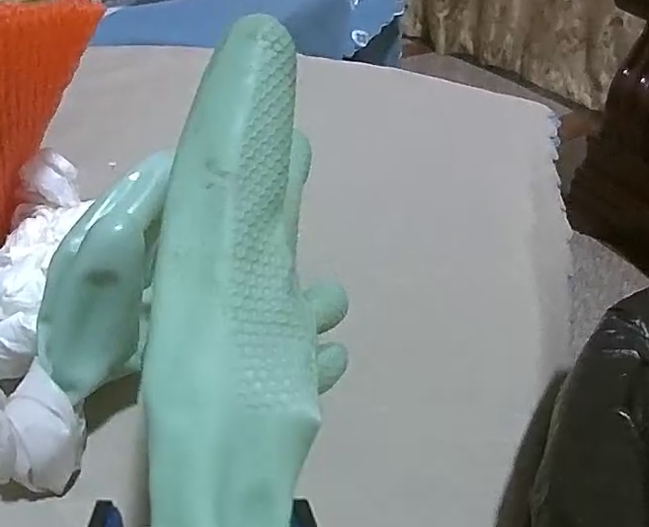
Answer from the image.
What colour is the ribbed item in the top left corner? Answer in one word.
Orange
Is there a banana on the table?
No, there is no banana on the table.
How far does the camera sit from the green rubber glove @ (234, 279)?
4.2 in.
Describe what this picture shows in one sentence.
Pale green rubber gloves, one with a textured grip surface facing the camera, are seen over a beige-covered table with crumpled white plastic and an orange ribbed item at the left.
